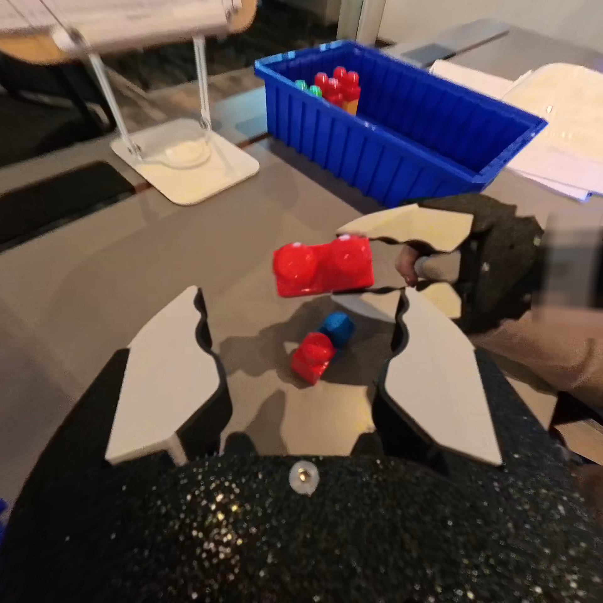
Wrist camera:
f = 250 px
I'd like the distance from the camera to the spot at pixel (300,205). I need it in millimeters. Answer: Approximately 407 millimeters
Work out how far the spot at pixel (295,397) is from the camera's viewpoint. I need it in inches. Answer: Approximately 9.9 inches
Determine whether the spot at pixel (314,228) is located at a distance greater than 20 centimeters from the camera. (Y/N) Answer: Y
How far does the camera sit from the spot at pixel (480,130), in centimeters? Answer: Approximately 46.4 centimeters
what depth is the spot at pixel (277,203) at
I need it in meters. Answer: Approximately 0.404 meters
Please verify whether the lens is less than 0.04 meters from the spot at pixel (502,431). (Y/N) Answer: N
